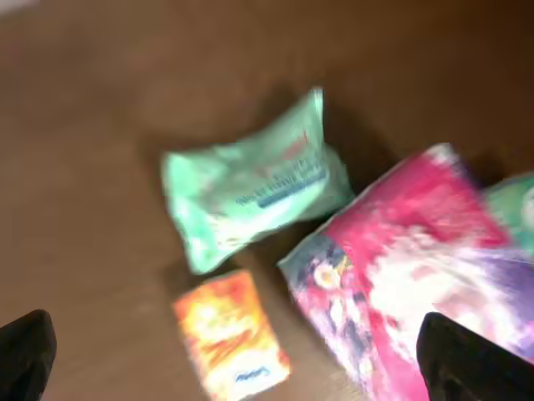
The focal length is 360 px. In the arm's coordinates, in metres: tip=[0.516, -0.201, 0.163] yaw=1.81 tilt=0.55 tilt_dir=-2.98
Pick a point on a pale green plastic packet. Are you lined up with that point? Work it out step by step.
Pale green plastic packet: at (249, 185)
Where the gripper would land: (224, 279)
Offset right in the image ≈ 0.015 m
Offset up in the image ≈ 0.059 m
Image right, in the arm's axes = (cos(yaw), sin(yaw)) = (cos(1.81), sin(1.81)) = (-0.237, 0.972)
Image up, in the arm's axes = (-sin(yaw), cos(yaw)) = (-0.972, -0.237)
Move = offset right × image right + offset up × image up = 0.015 × (-0.237, 0.972) + 0.059 × (-0.972, -0.237) = (-0.061, 0.001) m
Goal = tip + move = (0.516, -0.201) + (-0.061, 0.001) = (0.455, -0.200) m
Distance to move = √((-0.061)² + 0.001²) = 0.061 m
Lined up (within 0.02 m)? 0.061 ≥ 0.02, so no
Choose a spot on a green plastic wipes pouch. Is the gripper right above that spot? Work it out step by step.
Green plastic wipes pouch: at (523, 201)
Where the gripper would land: (224, 279)
Offset right in the image ≈ 0.193 m
Offset up in the image ≈ 0.051 m
Image right, in the arm's axes = (cos(yaw), sin(yaw)) = (cos(1.81), sin(1.81)) = (-0.237, 0.972)
Image up, in the arm's axes = (-sin(yaw), cos(yaw)) = (-0.972, -0.237)
Move = offset right × image right + offset up × image up = 0.193 × (-0.237, 0.972) + 0.051 × (-0.972, -0.237) = (-0.095, 0.176) m
Goal = tip + move = (0.516, -0.201) + (-0.095, 0.176) = (0.421, -0.025) m
Distance to move = √((-0.095)² + 0.176²) = 0.200 m
Lined up (within 0.02 m)? 0.200 ≥ 0.02, so no
